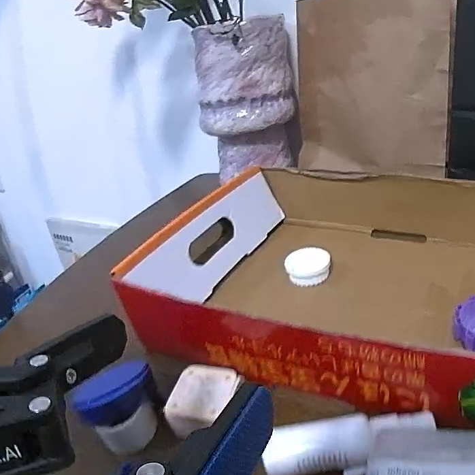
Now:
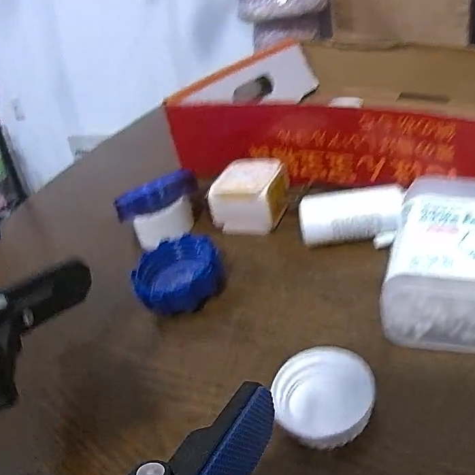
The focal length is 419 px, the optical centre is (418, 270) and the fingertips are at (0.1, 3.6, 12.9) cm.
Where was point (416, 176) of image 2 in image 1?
[385, 400]
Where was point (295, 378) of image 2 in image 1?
out of view
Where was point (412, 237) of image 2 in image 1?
out of view
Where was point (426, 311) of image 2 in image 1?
out of view
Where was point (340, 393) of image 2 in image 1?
out of view
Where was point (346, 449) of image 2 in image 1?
out of view
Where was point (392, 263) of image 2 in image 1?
out of view
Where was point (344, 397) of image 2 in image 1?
out of view
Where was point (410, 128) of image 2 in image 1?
[374, 355]
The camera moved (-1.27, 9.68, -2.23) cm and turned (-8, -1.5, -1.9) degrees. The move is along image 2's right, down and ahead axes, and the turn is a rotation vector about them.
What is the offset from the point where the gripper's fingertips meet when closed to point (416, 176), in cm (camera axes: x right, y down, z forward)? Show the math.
In image 1: (385, 400)
Lens distortion: small
Corrected for the turn = (385, 400) rotated by (8, 1.5, 1.9) degrees = (394, 337)
Disparity in y = 337 - 176 = 161 px
Pixels from centre = 337 - 270 = 67 px
Depth = (focal length · move down - pixels from centre · move ahead) / disparity = (419 · 9.68 - 67 · (-2.23)) / 161 = (4055.92 - (-149.41)) / 161 = 4205.33 / 161 = 26.1 cm
Right of the camera = (x - centre x) · depth / focal length = (416 - 418) · 26.1 / 419 = -0.1 cm
Down from the camera = (y - centre y) · depth / focal length = (176 - 270) · 26.1 / 419 = -5.9 cm
Offset = (right, down, depth) - fingertips = (-0.1, -5.9, 26.1) - (0.1, 3.6, 12.9) = (-0.2, -9.5, 13.2) cm
Between the fingers? no
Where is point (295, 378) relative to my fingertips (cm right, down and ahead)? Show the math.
In image 1: out of view, so can't triangulate
Depth by eye ≈ 15.7 cm
Right of the camera ≈ -4.9 cm
Down from the camera ≈ 4.3 cm
Offset = (right, down, depth) - fingertips = (-4.9, 4.3, 15.7) - (0.1, 3.6, 12.9) = (-5.0, 0.7, 2.8) cm
Between the fingers? no
